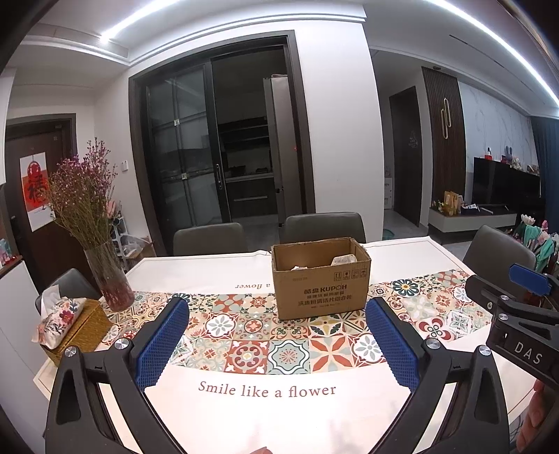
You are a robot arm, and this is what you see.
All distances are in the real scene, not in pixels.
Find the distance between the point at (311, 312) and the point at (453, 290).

47 centimeters.

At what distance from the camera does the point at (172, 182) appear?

177 centimeters.

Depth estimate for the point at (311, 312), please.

51 centimeters.

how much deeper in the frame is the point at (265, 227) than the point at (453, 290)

287 centimeters.

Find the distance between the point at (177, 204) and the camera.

186 centimeters.

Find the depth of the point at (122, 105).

135 centimeters.

